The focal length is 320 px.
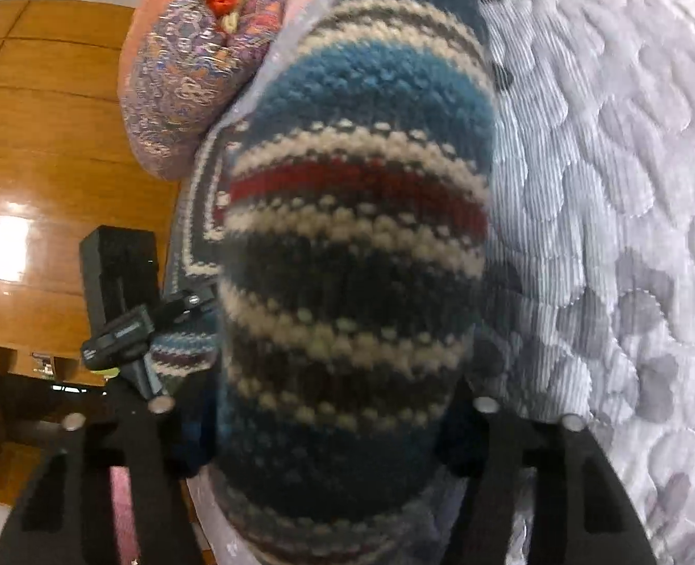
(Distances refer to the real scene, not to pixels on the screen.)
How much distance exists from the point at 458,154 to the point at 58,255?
203.2cm

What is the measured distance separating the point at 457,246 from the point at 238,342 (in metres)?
0.06

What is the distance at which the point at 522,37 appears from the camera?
0.310 feet

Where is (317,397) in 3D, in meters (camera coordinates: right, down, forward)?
(-0.006, 0.025, 0.066)

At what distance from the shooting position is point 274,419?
68 millimetres

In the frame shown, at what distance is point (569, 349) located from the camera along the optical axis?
0.09 m

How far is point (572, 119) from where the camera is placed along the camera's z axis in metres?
0.08

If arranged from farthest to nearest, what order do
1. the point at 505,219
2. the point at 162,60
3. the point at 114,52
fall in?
the point at 114,52 > the point at 162,60 > the point at 505,219

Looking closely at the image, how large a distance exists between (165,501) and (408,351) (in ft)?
0.20

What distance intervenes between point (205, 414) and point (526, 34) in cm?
18.7

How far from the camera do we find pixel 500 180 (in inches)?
4.34

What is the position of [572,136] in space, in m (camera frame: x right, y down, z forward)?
(0.081, -0.050, 0.084)

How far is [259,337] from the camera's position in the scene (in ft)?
0.23

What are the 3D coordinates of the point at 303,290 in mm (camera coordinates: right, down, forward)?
(-9, 2, 66)

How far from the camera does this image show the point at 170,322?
19.2 cm

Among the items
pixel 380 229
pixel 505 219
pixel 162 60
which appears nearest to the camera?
pixel 380 229

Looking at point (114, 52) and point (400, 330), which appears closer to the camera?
point (400, 330)

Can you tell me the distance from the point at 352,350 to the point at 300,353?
0.037ft

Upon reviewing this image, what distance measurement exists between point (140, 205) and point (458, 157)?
6.760 ft

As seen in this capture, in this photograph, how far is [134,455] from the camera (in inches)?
2.09

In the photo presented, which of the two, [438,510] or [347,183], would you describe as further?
[438,510]

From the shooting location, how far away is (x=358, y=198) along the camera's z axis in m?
0.07

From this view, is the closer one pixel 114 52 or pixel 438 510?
pixel 438 510
